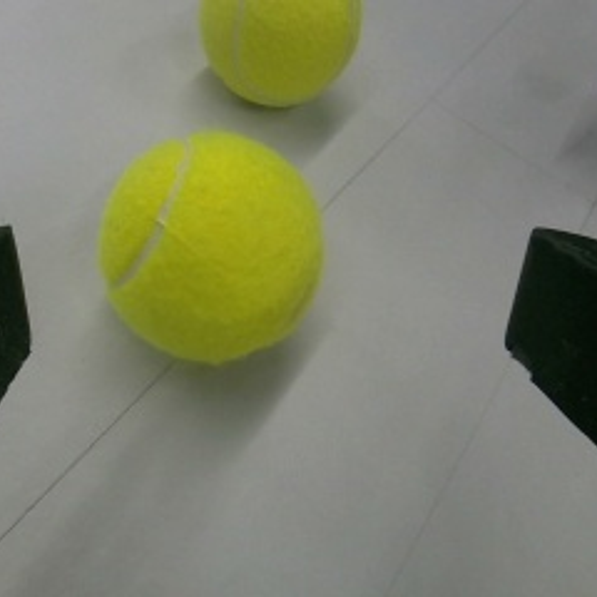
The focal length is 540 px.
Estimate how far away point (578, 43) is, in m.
0.332
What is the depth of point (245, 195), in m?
0.133
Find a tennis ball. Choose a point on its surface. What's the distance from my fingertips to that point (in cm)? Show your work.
Where the fingertips would meet: at (257, 275), depth ≈ 10.8 cm
Tennis ball: at (210, 237), depth ≈ 13.0 cm
Ahead = object depth - fingertip depth = 13.0 - 10.8 = 2.2 cm
Right of the fingertips ≈ -1.0 cm
Down from the fingertips ≈ -1.0 cm
Total distance = √(ahead² + right² + down²) = √(2.2² + (-1.0)² + (-1.0)²) = 2.6 cm
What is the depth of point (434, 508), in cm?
16.8
